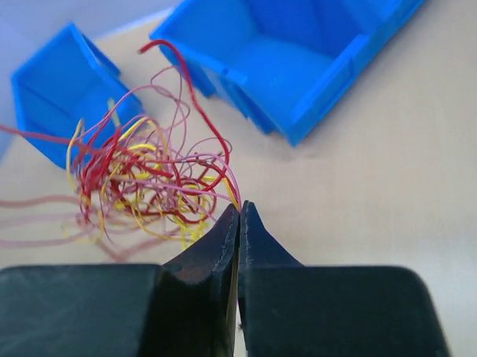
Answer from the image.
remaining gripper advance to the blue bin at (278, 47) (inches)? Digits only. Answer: 13.9
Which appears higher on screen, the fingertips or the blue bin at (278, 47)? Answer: the blue bin at (278, 47)
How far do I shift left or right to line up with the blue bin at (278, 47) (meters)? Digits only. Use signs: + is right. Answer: +0.045
